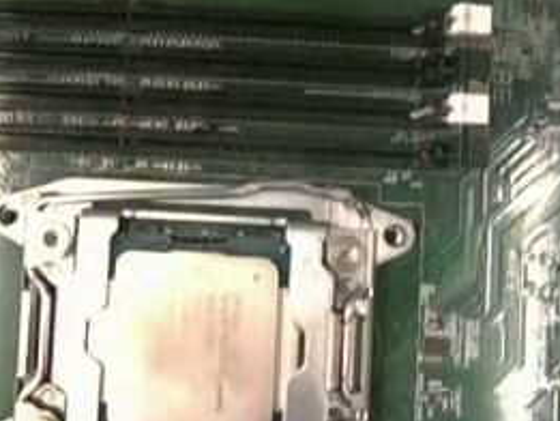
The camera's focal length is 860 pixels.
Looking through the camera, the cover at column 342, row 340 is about 20.2 cm away.
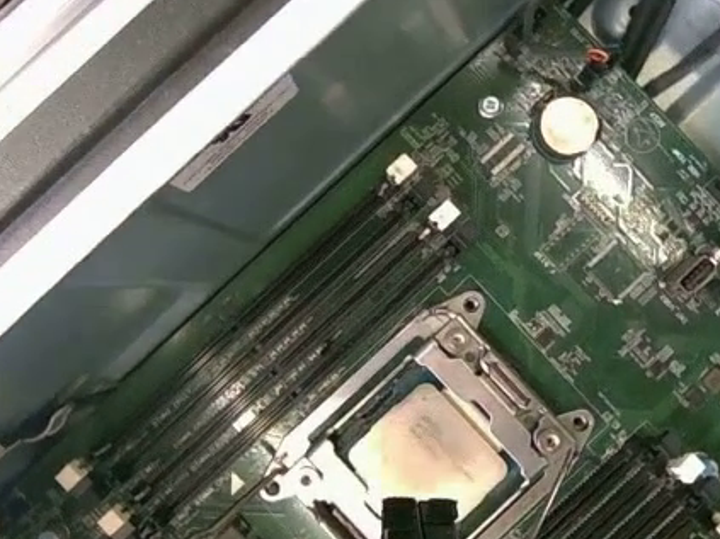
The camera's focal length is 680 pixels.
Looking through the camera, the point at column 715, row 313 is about 23.2 cm away.
